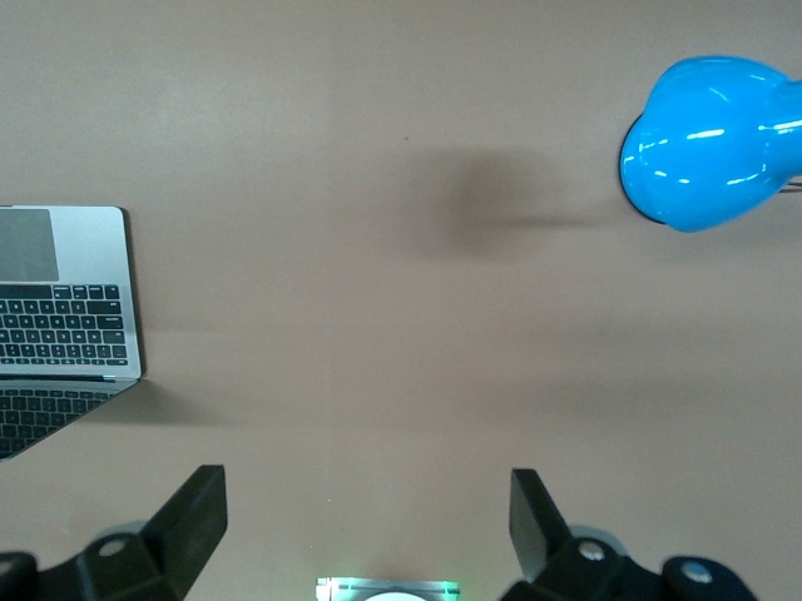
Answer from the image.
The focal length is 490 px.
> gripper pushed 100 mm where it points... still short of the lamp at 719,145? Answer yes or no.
yes
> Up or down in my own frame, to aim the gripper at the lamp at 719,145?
up
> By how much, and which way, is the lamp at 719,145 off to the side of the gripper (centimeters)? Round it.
right 21 cm
